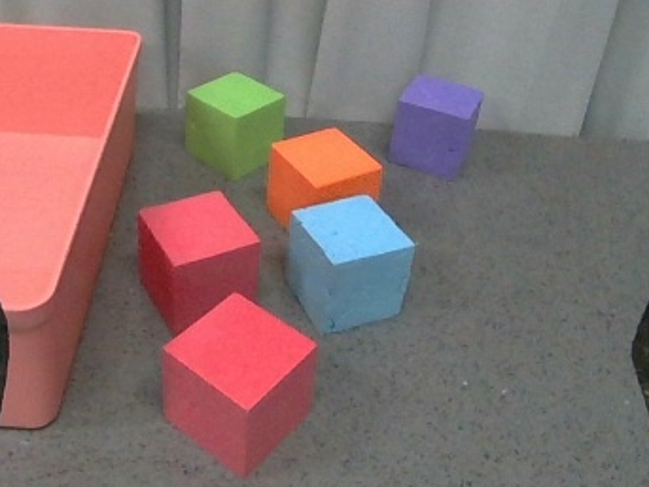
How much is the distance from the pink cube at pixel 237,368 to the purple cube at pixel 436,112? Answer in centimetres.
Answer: approximately 33.3 cm
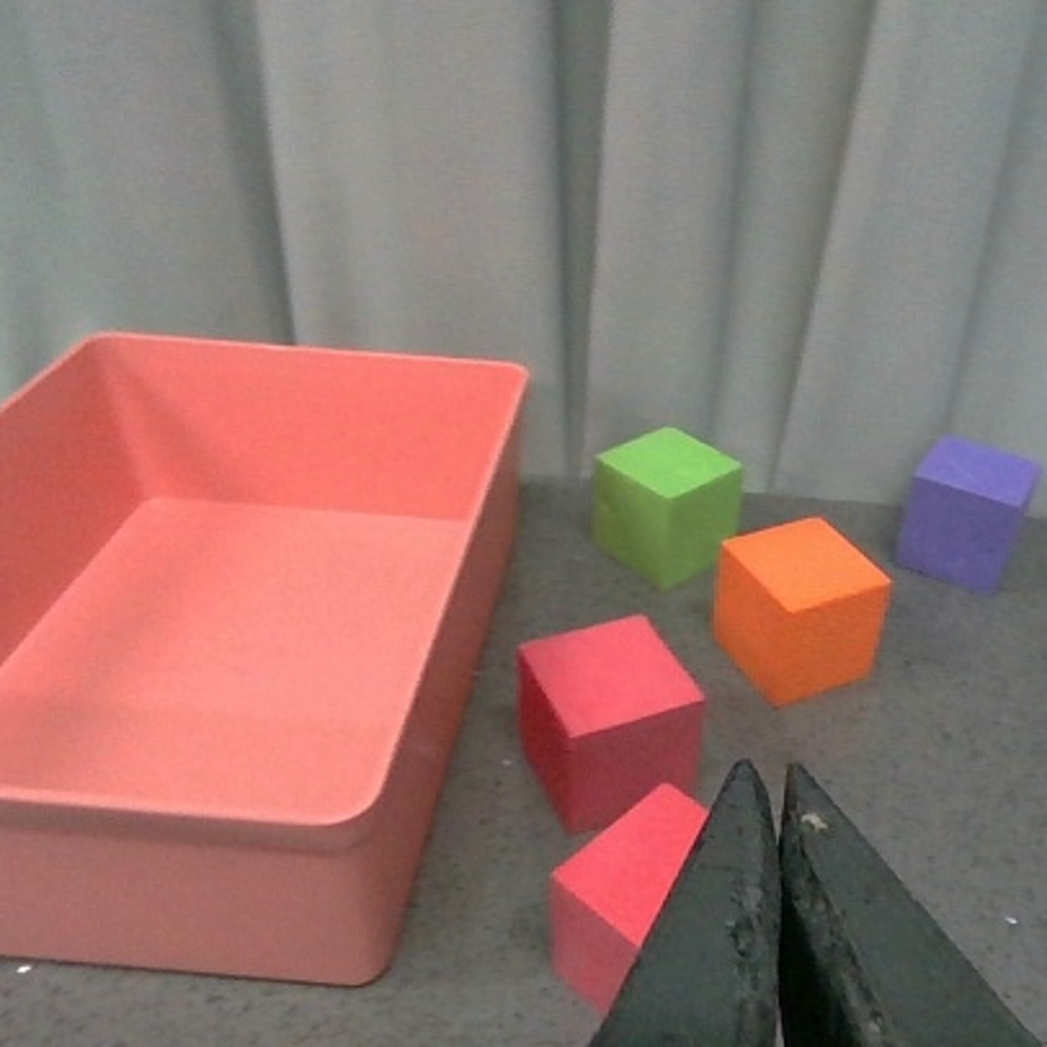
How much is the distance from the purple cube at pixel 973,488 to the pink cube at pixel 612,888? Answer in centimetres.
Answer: approximately 34.0 cm
